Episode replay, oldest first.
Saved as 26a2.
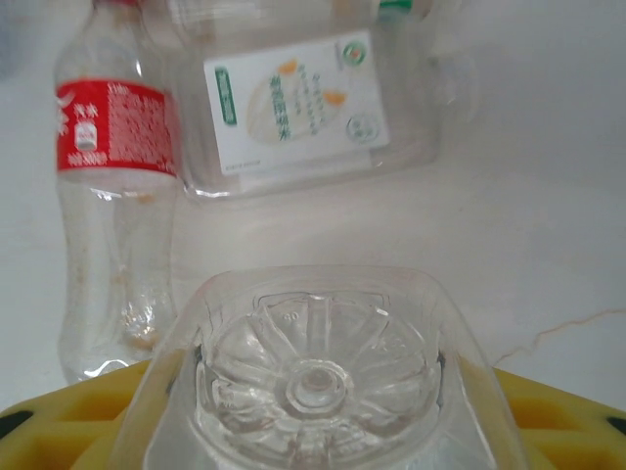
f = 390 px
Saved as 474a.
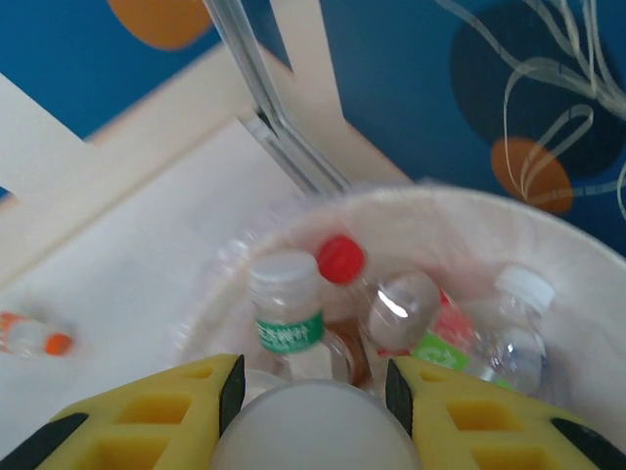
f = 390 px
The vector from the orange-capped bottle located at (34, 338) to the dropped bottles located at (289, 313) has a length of 50.5 cm.
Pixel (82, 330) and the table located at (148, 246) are 15.6 cm apart.
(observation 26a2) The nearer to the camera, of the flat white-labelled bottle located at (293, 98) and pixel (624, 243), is the flat white-labelled bottle located at (293, 98).
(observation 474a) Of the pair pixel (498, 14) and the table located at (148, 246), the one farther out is the table located at (148, 246).
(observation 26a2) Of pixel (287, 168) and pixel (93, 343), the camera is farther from pixel (93, 343).
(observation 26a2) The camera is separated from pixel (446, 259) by 24.1 cm.
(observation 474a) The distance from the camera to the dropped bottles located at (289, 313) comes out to 20.7 cm.
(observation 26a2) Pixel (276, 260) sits 24.5 cm from the camera.
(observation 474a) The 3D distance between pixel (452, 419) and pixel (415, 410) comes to 0.7 cm.
